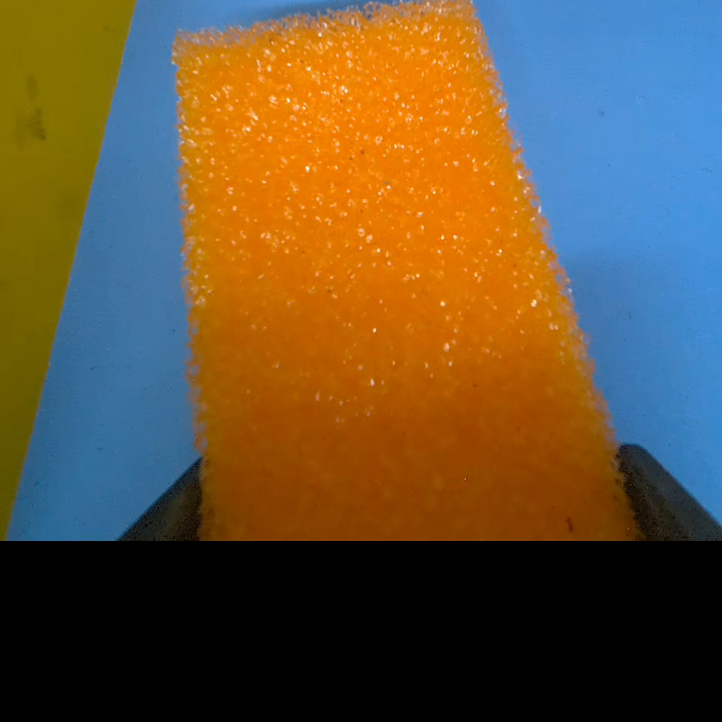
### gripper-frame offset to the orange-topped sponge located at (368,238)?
Left by 0.008 m, up by 0.037 m, forward by 0.023 m

